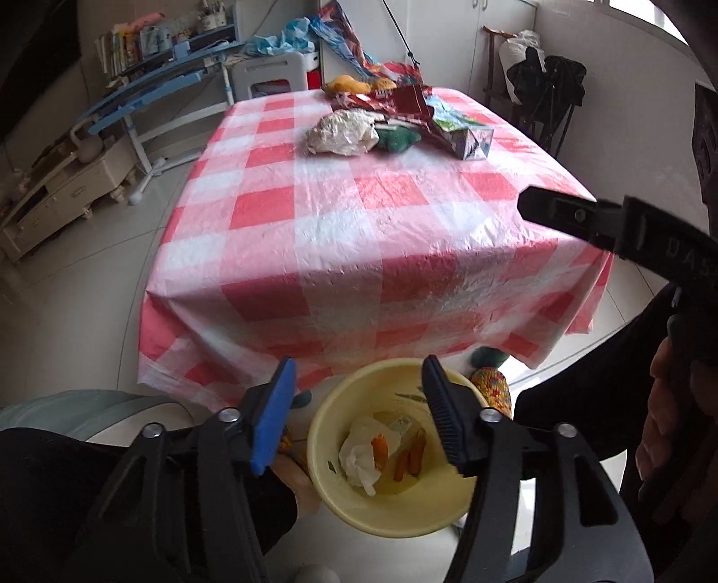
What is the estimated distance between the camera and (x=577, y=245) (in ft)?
0.698

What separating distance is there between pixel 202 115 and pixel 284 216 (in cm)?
134.7

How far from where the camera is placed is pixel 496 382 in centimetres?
49.6

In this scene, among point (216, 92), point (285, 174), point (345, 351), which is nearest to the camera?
point (285, 174)

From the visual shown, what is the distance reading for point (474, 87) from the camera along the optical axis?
1128 mm

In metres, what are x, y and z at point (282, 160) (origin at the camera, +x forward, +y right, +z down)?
(0.276, -0.083, -0.146)

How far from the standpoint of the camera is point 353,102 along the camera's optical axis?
277 mm

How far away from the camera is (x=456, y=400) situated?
0.283 feet

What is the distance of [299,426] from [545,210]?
0.546m

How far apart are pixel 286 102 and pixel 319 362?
0.459 meters

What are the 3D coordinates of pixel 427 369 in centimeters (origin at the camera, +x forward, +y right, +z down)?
(11.0, 2.9, 3.2)

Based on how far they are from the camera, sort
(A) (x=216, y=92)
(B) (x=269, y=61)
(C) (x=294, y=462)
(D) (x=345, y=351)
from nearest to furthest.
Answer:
(D) (x=345, y=351), (C) (x=294, y=462), (B) (x=269, y=61), (A) (x=216, y=92)

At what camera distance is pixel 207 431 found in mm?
66

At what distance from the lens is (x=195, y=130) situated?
1.208 metres

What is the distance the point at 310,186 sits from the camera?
241 millimetres

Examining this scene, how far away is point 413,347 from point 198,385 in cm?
27.3

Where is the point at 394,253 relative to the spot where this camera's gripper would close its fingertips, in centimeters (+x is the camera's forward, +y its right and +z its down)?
(5.9, 2.6, -6.1)

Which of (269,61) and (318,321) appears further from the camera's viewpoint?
(269,61)

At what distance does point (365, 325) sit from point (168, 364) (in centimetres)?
19.9

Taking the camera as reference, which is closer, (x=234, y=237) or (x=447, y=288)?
(x=234, y=237)

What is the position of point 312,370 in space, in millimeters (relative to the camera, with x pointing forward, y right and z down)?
(352, -59, 104)

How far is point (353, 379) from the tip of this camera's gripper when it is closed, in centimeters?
19.0

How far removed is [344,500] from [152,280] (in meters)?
0.319

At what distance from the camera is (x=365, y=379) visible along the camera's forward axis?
0.331 meters

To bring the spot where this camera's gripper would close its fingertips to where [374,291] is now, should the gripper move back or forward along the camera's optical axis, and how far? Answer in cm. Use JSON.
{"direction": "forward", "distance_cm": 7.9}

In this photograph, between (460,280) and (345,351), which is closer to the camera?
(460,280)

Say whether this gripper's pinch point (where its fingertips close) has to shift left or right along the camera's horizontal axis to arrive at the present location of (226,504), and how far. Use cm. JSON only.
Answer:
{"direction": "left", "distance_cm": 2.9}
